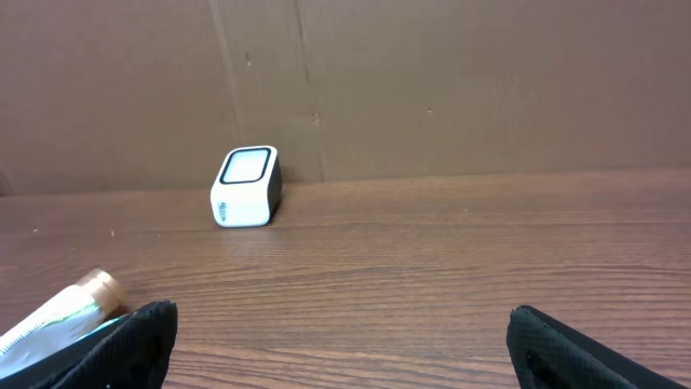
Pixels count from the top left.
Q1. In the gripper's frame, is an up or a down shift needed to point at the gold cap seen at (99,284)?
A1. down

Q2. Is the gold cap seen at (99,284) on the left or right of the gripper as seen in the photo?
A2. left

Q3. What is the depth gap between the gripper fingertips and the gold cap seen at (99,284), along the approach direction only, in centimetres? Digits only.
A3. 21.0

